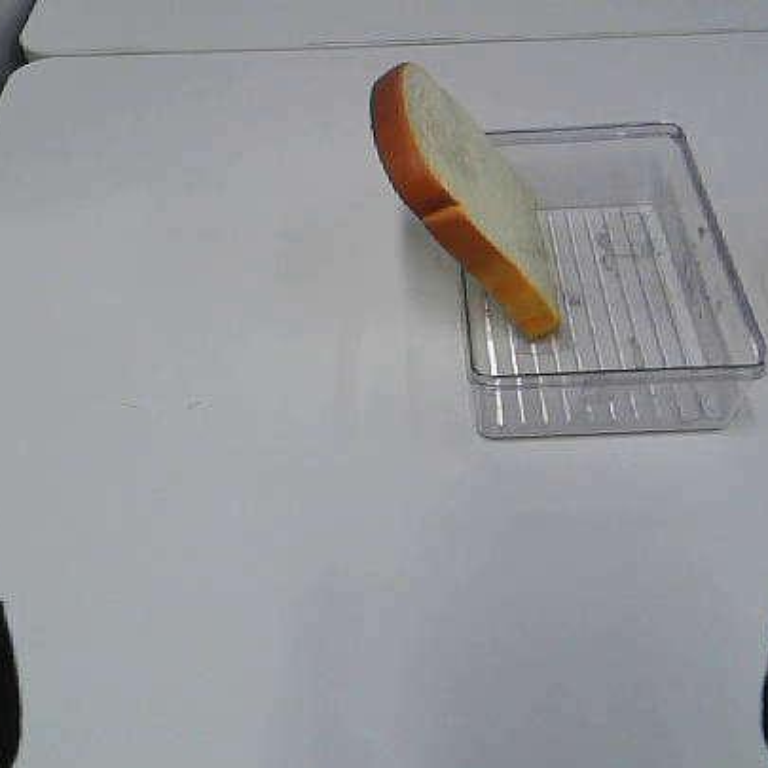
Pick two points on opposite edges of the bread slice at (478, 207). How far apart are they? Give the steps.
Real size: about 14.1 cm
Endpoints: (374, 85), (556, 298)
Size in the image = sqrt((556 - 374)^2 + (298 - 85)^2) = 280 px
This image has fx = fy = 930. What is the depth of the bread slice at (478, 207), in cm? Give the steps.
Depth = focal length * real size / size in the image = 930 * 14.1 / 280 = 46.8 cm
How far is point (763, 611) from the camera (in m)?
0.39
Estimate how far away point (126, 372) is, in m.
0.49
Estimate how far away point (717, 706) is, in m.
0.36
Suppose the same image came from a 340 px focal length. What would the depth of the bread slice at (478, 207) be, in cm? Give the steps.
Depth = focal length * real size / size in the image = 340 * 14.1 / 280 = 17.1 cm
